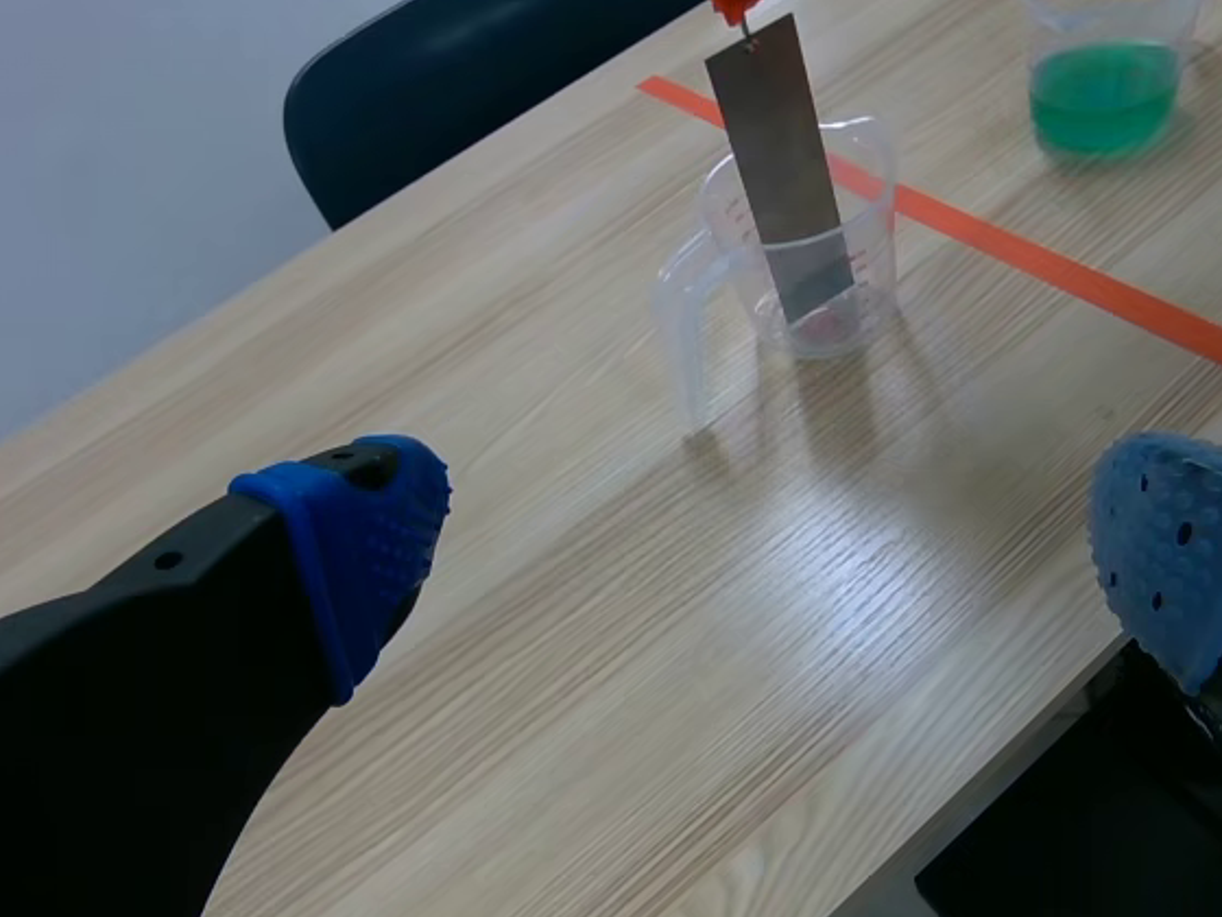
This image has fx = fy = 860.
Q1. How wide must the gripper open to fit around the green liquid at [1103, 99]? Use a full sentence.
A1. The width across the green liquid at [1103, 99] works out to 0.07 m.

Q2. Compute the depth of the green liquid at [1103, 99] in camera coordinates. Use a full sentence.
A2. Seen from the camera, the green liquid at [1103, 99] lies at a depth of 0.45 m.

